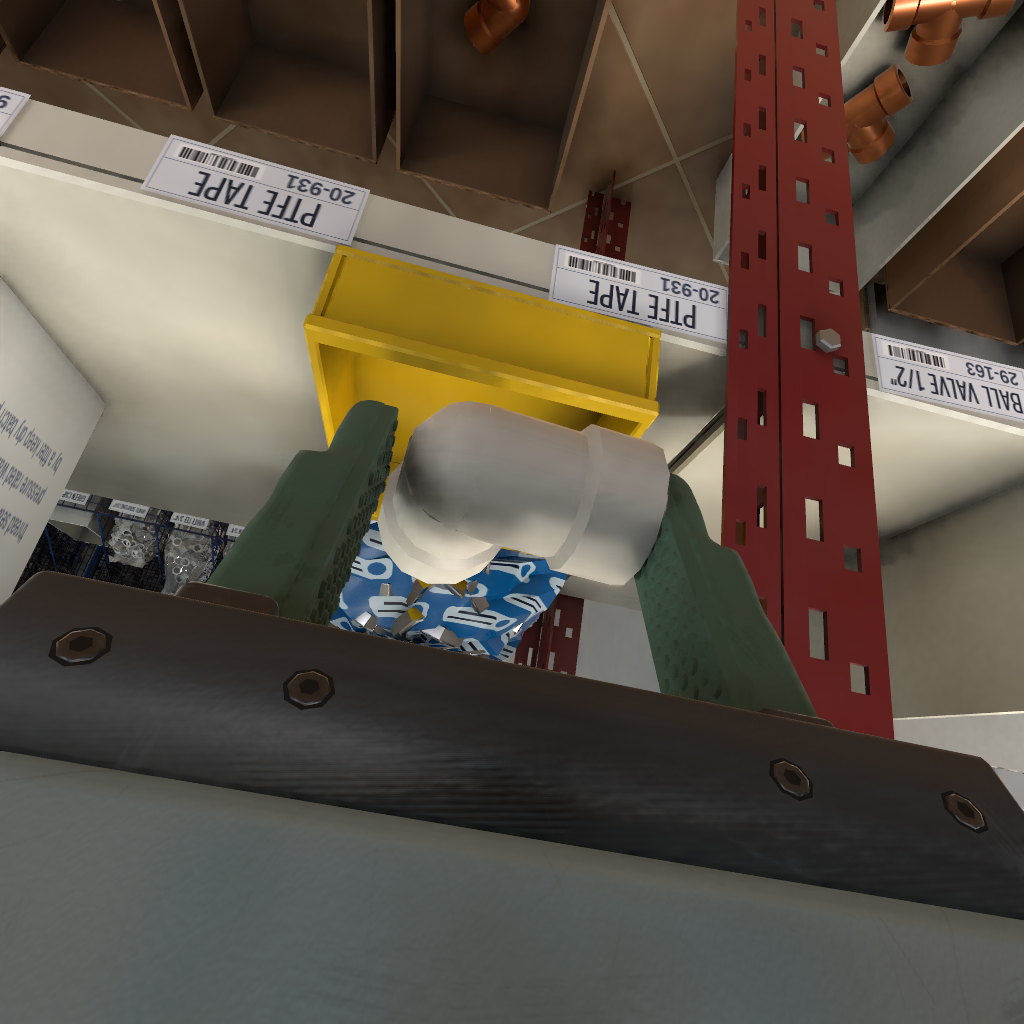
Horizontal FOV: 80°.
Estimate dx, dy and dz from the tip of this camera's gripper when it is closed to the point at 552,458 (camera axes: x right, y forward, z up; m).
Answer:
(0.007, -0.021, 0.002)

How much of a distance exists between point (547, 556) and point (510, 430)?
3.2 centimetres

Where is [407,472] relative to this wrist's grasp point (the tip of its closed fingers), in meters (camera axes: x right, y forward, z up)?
(-0.025, -0.017, -0.001)

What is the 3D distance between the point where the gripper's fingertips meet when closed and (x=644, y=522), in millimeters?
36

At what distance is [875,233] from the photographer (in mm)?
671

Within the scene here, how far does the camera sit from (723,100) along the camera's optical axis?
25.47 inches

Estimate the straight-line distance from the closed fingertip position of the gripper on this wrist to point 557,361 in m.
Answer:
0.072

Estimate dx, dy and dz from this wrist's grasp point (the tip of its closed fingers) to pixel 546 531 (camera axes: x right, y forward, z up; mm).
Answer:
(6, -19, -14)

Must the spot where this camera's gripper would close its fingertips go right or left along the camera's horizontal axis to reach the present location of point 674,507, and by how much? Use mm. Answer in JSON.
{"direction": "right", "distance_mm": 35}

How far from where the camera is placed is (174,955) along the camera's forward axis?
38 millimetres

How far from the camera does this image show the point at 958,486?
0.945 feet

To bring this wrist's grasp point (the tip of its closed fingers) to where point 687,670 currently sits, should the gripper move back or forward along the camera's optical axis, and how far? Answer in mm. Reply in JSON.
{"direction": "back", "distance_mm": 47}

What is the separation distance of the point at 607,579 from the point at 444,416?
53 millimetres

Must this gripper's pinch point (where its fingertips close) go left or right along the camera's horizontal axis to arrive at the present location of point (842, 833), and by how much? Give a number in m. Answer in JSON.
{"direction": "right", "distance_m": 0.031}

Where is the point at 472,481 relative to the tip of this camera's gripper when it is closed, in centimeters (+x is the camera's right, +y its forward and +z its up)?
(-1.0, -2.5, -0.4)

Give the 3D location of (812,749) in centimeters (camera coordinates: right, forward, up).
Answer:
(3.4, 6.8, -2.7)

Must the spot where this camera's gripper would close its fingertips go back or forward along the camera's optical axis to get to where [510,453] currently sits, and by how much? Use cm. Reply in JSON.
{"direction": "back", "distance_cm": 2.4}

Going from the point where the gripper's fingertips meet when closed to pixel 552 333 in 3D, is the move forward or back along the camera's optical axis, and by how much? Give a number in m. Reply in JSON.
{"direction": "forward", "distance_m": 0.061}

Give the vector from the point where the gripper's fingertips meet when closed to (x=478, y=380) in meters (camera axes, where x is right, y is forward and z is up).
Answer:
(-0.013, 0.050, 0.034)

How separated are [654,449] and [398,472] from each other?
0.068m
